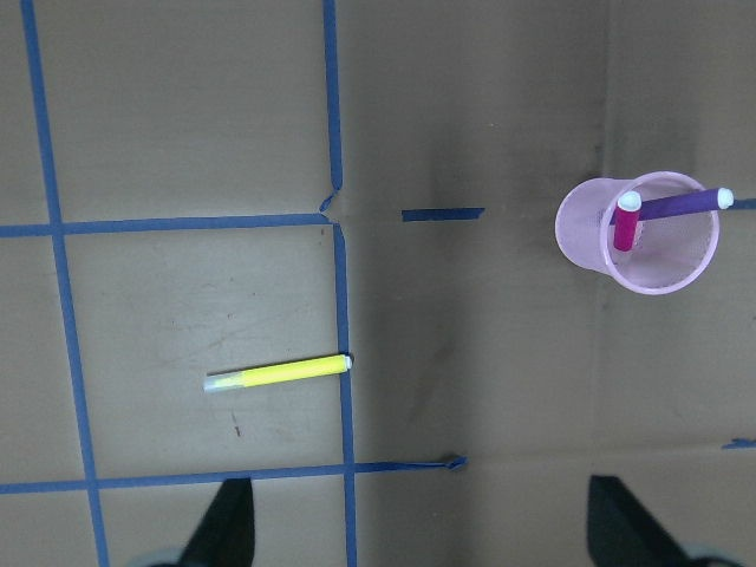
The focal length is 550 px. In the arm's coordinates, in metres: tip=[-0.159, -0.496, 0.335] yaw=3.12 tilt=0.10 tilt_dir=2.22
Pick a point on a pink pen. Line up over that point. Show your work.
Pink pen: pixel (629, 203)
Going straight down, the gripper lands at: (371, 281)
Error right in the picture ≈ 0.174 m
Error up in the picture ≈ 0.072 m
Picture right, in the arm's axes = (cos(yaw), sin(yaw)) = (cos(3.12), sin(3.12)) = (-1.000, 0.022)
Picture up, in the arm's axes = (-sin(yaw), cos(yaw)) = (-0.022, -1.000)
Move = error right * picture right + error up * picture up = 0.174 * (-1.000, 0.022) + 0.072 * (-0.022, -1.000) = (-0.176, -0.068) m
Goal = tip + move = (-0.159, -0.496) + (-0.176, -0.068) = (-0.335, -0.564) m
Distance to move = sqrt((-0.176)^2 + (-0.068)^2) = 0.189 m
Already lined up (within 0.02 m)? 0.189 >= 0.02, so no
